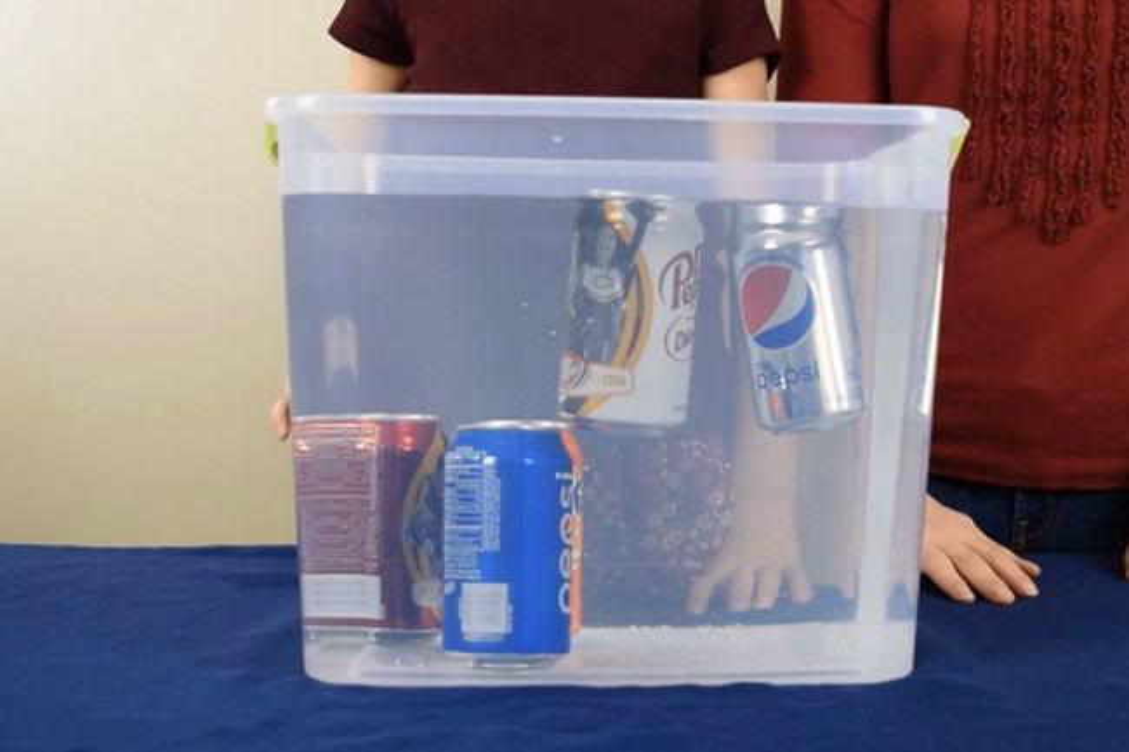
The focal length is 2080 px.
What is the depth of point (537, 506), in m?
1.051
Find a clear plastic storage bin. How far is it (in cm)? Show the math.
Pixel: (614, 377)
Opposite edges: (290, 382), (926, 382)
Apparent size = 926 − 290 = 636 px
Real size ≈ 33.4 cm
Distance = focal length × real size ÷ apparent size = 2080 × 33.4 ÷ 636 = 109.2 cm
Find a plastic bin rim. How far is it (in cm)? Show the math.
Pixel: (615, 110)
Opposite edges: (271, 99), (959, 115)
Apparent size = √((959 − 271)² + (115 − 99)²) = 688 px
Real size ≈ 35.4 cm
Distance = focal length × real size ÷ apparent size = 2080 × 35.4 ÷ 688 = 107.0 cm
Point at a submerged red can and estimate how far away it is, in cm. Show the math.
Pixel: (370, 521)
Opposite edges: (365, 415), (376, 636)
Apparent size = √((376 − 365)² + (636 − 415)²) = 221 px
Real size ≈ 11.5 cm
Distance = focal length × real size ÷ apparent size = 2080 × 11.5 ÷ 221 = 108.2 cm
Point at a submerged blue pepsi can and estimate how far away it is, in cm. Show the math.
Pixel: (509, 540)
Opposite edges: (506, 664), (514, 421)
Apparent size = √((514 − 506)² + (664 − 421)²) = 243 px
Real size ≈ 12.3 cm
Distance = focal length × real size ÷ apparent size = 2080 × 12.3 ÷ 243 = 105.3 cm
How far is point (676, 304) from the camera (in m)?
1.093
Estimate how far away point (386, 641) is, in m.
1.091
